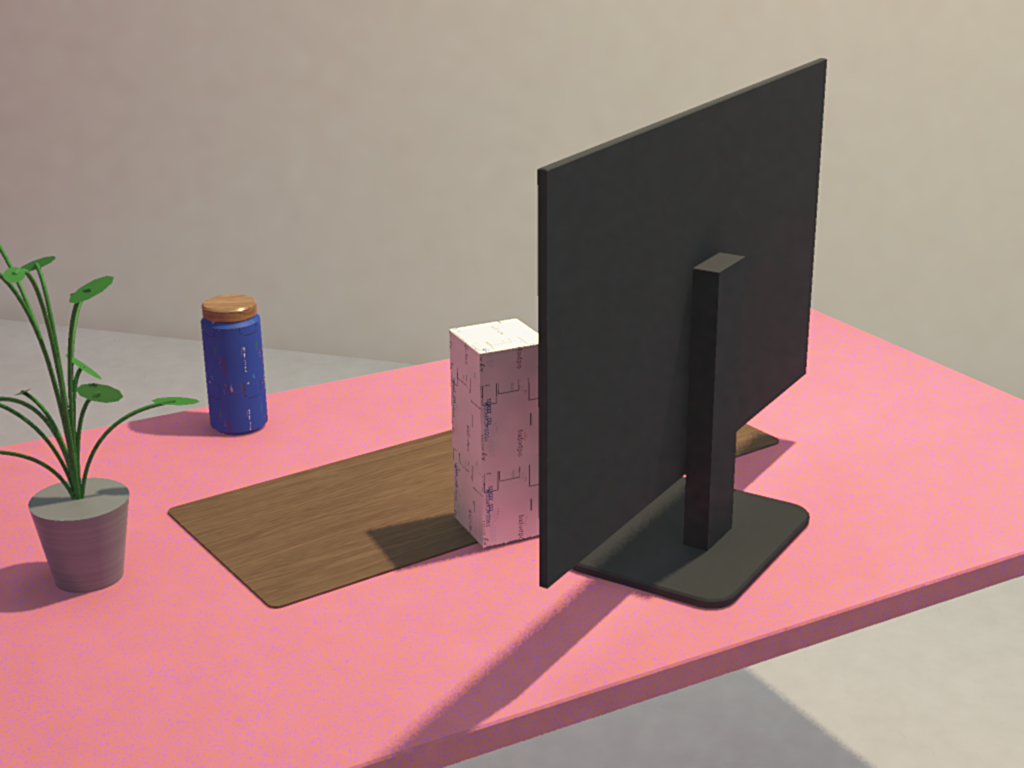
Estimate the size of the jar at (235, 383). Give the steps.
True span ≈ 15.7 cm
Edges: (228, 294), (239, 434)
Span in the image = √((239 - 228)² + (434 - 294)²) = 140 px
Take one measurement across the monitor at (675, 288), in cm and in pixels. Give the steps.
True span ≈ 42.2 cm
Edges: (664, 596), (682, 112)
Span in the image = √((682 - 664)² + (596 - 112)²) = 484 px
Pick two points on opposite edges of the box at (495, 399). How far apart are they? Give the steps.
True span ≈ 21.0 cm
Edges: (493, 322), (499, 543)
Span in the image = √((499 - 493)² + (543 - 322)²) = 221 px
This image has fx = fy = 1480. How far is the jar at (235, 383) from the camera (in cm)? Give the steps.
Distance = focal length · true span / span in the image = 1480 · 15.7 / 140 = 166.0 cm
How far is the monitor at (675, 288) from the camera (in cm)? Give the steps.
Distance = focal length · true span / span in the image = 1480 · 42.2 / 484 = 129.0 cm
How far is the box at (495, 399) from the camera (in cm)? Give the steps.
Distance = focal length · true span / span in the image = 1480 · 21.0 / 221 = 140.6 cm
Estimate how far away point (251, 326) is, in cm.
162.0
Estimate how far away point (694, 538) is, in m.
1.375
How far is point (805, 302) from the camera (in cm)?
155.0
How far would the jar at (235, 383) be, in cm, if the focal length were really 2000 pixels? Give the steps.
Distance = focal length · true span / span in the image = 2000 · 15.7 / 140 = 224.3 cm
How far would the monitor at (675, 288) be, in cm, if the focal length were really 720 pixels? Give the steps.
Distance = focal length · true span / span in the image = 720 · 42.2 / 484 = 62.8 cm
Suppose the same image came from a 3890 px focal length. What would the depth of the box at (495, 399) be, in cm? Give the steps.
Distance = focal length · true span / span in the image = 3890 · 21.0 / 221 = 369.6 cm
